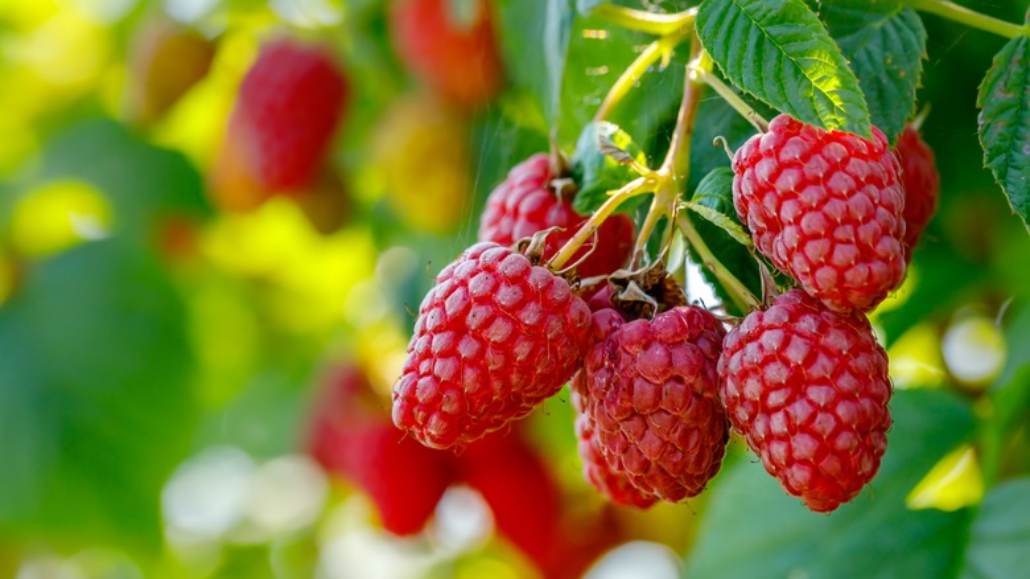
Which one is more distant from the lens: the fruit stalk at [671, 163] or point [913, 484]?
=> point [913, 484]
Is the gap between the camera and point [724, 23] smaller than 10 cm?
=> Nope.
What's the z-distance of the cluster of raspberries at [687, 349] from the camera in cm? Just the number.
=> 22.4
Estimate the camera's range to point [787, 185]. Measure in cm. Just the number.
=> 21.2
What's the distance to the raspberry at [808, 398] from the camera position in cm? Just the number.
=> 21.5
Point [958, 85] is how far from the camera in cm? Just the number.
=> 29.1
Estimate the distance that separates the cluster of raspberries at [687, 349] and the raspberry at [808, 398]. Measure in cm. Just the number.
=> 1.6
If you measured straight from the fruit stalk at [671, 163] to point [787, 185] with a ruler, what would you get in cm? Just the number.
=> 2.8
